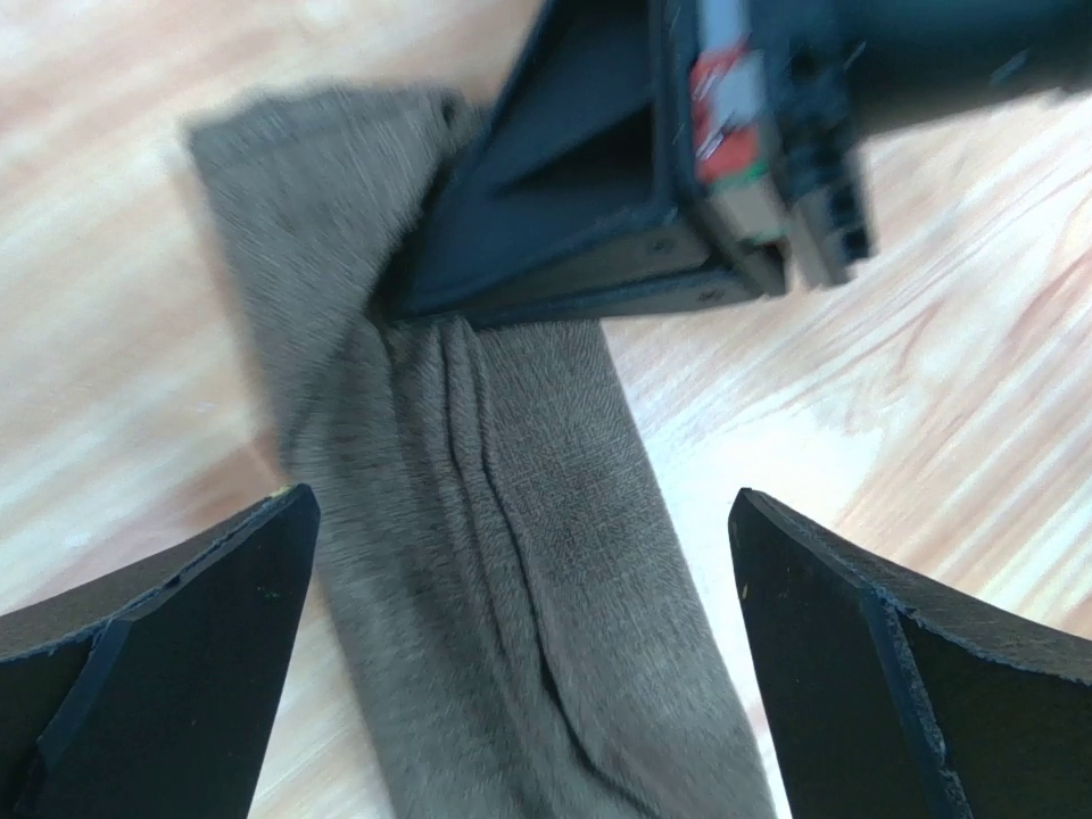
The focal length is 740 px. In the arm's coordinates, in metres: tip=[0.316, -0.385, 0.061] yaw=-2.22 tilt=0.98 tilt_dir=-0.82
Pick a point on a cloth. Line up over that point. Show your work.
Cloth: pixel (548, 701)
Where the gripper would land: (480, 502)
Gap right in the image ≈ 0.020 m
Gap up in the image ≈ -0.053 m
Image right, in the arm's axes = (cos(yaw), sin(yaw)) = (cos(-2.22), sin(-2.22)) = (-0.605, -0.797)
Image up, in the arm's axes = (-sin(yaw), cos(yaw)) = (0.797, -0.605)
Move = gap right × image right + gap up × image up = 0.020 × (-0.605, -0.797) + (-0.053) × (0.797, -0.605) = (-0.054, 0.016) m
Goal = tip + move = (0.316, -0.385) + (-0.054, 0.016) = (0.262, -0.369) m
Length of the move = √((-0.054)² + 0.016²) = 0.056 m
Lined up already (within 0.02 m)? 0.056 ≥ 0.02, so no
